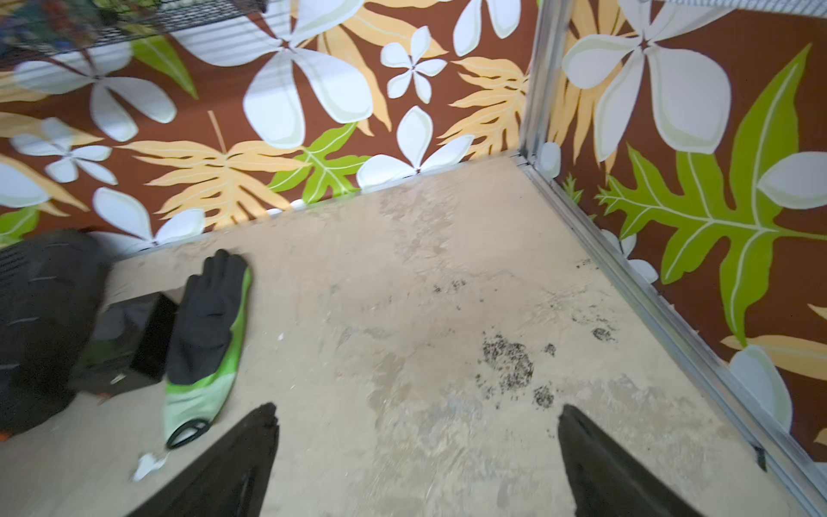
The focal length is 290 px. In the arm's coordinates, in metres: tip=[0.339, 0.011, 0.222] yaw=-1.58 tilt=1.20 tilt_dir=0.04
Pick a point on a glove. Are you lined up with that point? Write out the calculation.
Glove: pixel (211, 321)
Spot straight below the gripper: (446, 493)
Offset right in the image ~ -0.282 m
Offset up in the image ~ 0.161 m
Image right, in the arm's axes = (cos(yaw), sin(yaw)) = (cos(-1.58), sin(-1.58)) = (-0.009, -1.000)
Image up, in the arm's axes = (-sin(yaw), cos(yaw)) = (1.000, -0.009)
Move = offset right * image right + offset up * image up = -0.282 * (-0.009, -1.000) + 0.161 * (1.000, -0.009) = (0.164, 0.281) m
Target = tip + move = (0.339, 0.011) + (0.164, 0.281) = (0.503, 0.292) m
Length of the move = sqrt(0.164**2 + 0.281**2) = 0.325 m
Lined up (within 0.02 m)? 0.325 >= 0.02, so no
